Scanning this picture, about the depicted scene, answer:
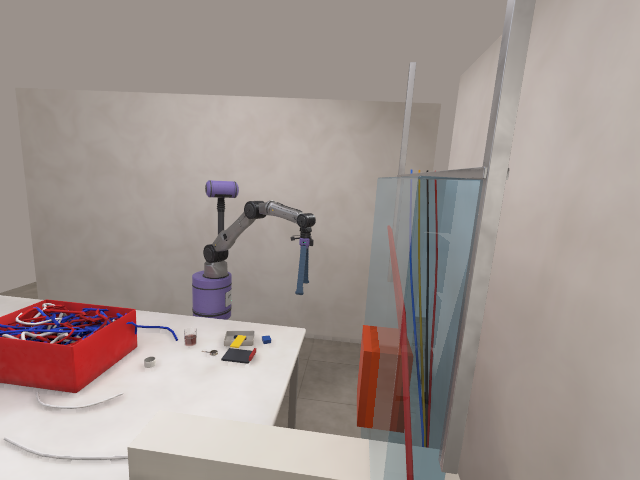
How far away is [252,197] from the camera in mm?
3562

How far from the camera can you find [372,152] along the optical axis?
333.5 cm

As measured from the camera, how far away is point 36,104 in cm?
364.8

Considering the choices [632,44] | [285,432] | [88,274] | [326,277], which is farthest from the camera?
[88,274]

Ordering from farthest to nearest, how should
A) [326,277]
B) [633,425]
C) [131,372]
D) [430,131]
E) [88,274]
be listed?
[88,274] → [326,277] → [430,131] → [131,372] → [633,425]

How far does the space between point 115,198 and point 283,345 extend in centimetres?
292.4

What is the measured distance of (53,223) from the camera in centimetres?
389.5

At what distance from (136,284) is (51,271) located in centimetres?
111.2

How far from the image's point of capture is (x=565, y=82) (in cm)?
81.3

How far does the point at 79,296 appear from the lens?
13.248 ft

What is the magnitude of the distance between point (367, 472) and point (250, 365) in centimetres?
104.3

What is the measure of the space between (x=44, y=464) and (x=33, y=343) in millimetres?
574

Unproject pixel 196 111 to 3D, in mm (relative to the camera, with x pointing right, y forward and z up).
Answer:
(-1304, 3461, 1357)

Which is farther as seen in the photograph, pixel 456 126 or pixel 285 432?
pixel 456 126

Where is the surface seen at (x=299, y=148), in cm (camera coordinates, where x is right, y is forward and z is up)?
(-21.3, 341.0, 95.2)

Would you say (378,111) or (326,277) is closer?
(378,111)

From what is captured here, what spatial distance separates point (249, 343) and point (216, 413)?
0.590 meters

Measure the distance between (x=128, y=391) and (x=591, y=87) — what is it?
79.78 inches

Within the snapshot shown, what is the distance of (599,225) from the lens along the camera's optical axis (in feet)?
2.173

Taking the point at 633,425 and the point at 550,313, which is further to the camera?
the point at 550,313

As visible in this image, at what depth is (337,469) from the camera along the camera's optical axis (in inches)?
36.91

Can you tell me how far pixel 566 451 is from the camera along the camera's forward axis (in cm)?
70.5

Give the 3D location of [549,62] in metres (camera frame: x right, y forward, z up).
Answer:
(0.625, 0.892, 0.483)
